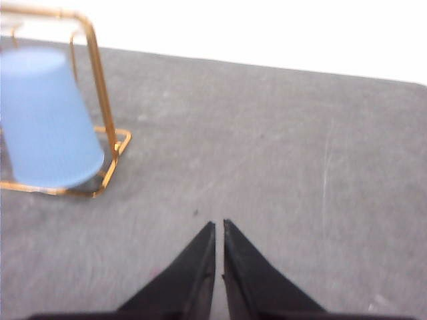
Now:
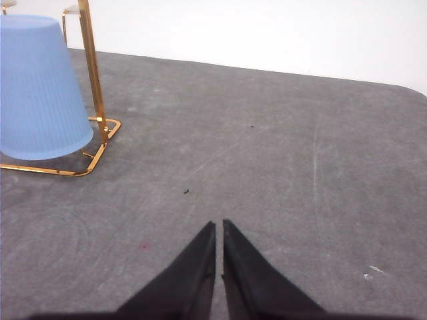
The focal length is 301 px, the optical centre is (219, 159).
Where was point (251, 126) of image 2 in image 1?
[261, 136]
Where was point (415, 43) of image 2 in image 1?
out of view
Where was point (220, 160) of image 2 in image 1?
[229, 176]
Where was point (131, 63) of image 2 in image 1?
[141, 61]
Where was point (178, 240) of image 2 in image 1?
hidden
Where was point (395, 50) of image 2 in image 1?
[414, 48]
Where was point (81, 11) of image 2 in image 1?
[88, 39]
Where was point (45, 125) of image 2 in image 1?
[58, 155]
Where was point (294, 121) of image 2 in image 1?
[305, 129]
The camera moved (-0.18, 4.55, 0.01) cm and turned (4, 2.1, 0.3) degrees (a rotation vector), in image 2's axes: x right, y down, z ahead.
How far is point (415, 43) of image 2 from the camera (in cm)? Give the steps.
In image 1: out of view, so can't triangulate
Estimated depth ≈ 61.5 cm
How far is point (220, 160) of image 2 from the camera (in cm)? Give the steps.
In image 1: (229, 176)
Lens distortion: small
With the camera's turn undone = (229, 176) rotated by (-4, -2.1, -0.3) degrees = (218, 197)
Shift in y = 197 - 160 = 37 px
Pixels from centre = 197 - 159 = 38 px
Depth = (focal length · move down - pixels from centre · move ahead) / shift = (301 · 4.55 - 38 · 0.01) / 37 = (1369.55 - 0.38) / 37 = 1369.17 / 37 = 37.0 cm
